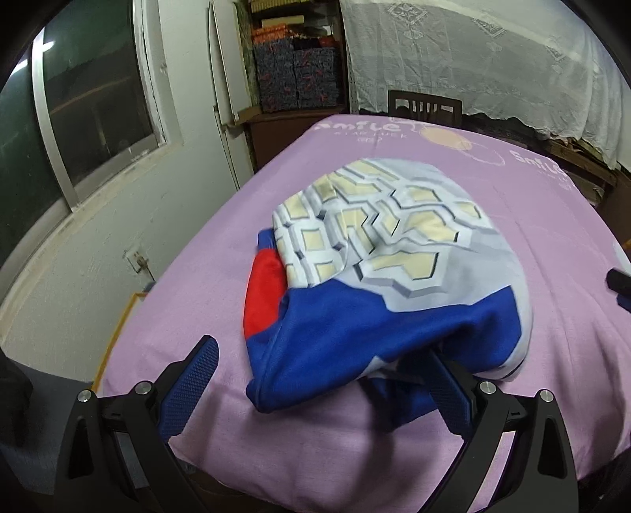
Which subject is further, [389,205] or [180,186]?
[180,186]

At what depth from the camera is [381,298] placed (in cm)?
13.5

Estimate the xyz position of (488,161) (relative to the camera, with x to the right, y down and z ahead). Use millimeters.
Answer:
(423, -267, 446)

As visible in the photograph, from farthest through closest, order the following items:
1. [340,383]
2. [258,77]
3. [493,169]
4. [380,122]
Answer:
[258,77]
[380,122]
[493,169]
[340,383]

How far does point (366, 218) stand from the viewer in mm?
202

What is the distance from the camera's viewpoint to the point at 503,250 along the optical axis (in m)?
0.14

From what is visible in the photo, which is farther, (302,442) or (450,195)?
(450,195)

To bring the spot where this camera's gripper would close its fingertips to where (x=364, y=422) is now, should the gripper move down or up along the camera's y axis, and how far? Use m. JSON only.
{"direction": "down", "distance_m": 0.063}

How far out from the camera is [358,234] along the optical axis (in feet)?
0.64

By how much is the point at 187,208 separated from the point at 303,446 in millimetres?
1196

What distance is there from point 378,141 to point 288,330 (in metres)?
0.55

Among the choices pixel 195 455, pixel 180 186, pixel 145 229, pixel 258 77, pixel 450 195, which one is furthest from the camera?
pixel 258 77

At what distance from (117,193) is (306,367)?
998 mm

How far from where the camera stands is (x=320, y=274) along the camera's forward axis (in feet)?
0.60

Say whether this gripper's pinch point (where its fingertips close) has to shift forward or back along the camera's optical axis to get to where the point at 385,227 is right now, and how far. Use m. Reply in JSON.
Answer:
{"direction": "forward", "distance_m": 0.059}

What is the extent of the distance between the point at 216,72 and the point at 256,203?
119.7 cm

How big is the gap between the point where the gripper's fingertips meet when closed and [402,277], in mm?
61

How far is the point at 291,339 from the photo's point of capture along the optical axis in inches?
3.98

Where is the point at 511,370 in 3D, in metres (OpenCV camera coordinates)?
(0.105, 0.054, 0.091)

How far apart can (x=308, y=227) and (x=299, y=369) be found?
0.14 metres

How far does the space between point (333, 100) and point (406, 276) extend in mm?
1453

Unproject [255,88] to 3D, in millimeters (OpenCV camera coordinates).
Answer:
(-393, -1151, 1201)

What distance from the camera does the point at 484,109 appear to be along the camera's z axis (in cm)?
82.3

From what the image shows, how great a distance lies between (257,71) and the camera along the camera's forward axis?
1120 millimetres

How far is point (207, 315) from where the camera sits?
0.20m

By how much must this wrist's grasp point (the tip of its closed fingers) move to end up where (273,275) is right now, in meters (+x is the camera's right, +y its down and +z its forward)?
(-0.034, -0.030, 0.057)

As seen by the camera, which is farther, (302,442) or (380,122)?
(380,122)
